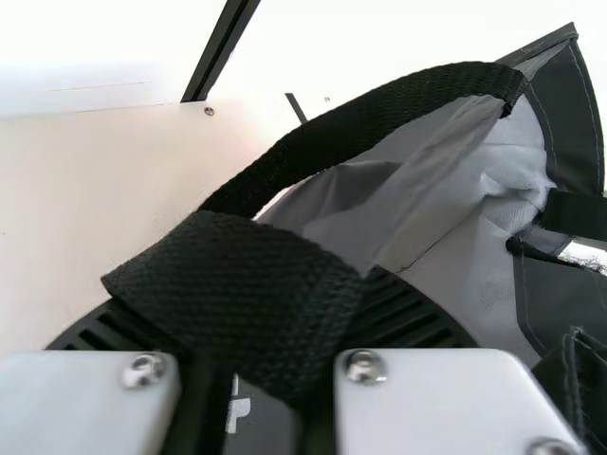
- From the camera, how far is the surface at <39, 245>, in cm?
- 34.6 cm
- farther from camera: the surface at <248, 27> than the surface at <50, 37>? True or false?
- true
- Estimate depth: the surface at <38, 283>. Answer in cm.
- 33.4 cm
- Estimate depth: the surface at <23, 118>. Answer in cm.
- 38.0 cm
